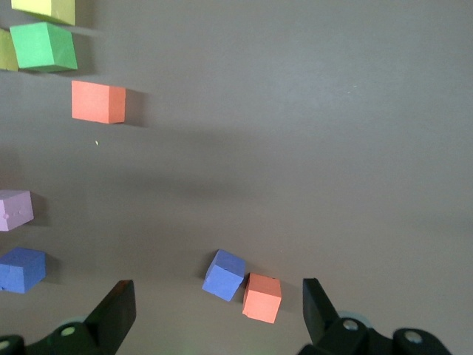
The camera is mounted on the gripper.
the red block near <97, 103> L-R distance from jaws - left 20.9 centimeters
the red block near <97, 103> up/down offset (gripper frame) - up 14.5 centimeters
